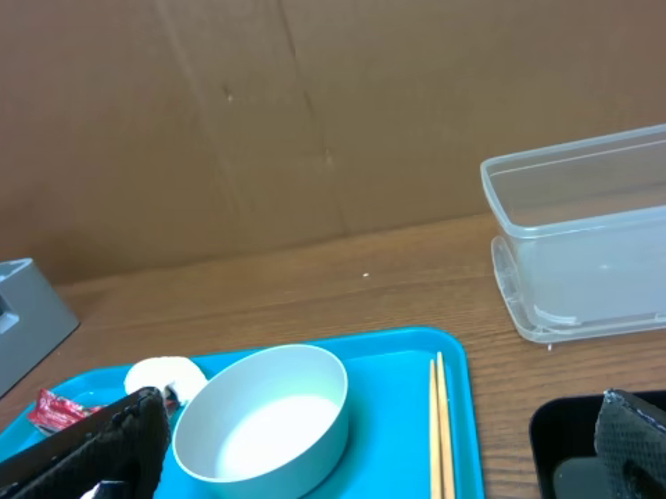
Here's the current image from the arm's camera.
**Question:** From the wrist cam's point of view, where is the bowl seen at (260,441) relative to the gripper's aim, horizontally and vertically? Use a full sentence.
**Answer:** In the wrist camera view, aligning the jaws with the bowl takes a move of 3.6 inches to the left and 7.9 inches down.

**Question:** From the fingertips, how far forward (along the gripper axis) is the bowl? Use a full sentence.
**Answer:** The remaining forward travel before the fingers are even with the bowl is 6.8 inches.

